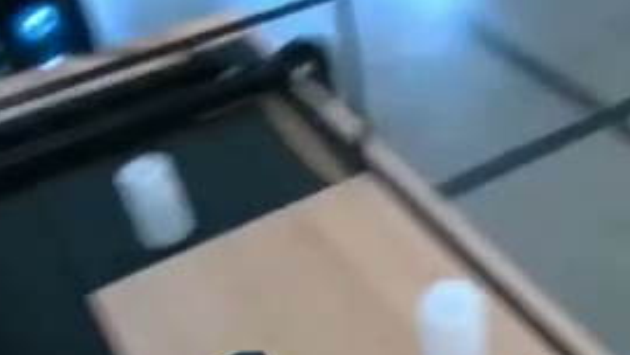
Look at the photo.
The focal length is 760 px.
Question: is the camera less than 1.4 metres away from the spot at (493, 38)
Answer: No

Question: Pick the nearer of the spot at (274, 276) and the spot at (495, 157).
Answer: spot at (274, 276)

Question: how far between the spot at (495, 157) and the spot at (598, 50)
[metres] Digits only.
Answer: 0.728

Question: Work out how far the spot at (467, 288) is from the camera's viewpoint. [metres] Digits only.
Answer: 0.438

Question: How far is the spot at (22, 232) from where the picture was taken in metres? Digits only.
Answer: 0.687

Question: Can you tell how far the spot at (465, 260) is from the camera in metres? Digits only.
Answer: 0.564

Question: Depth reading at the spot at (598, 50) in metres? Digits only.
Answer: 2.532

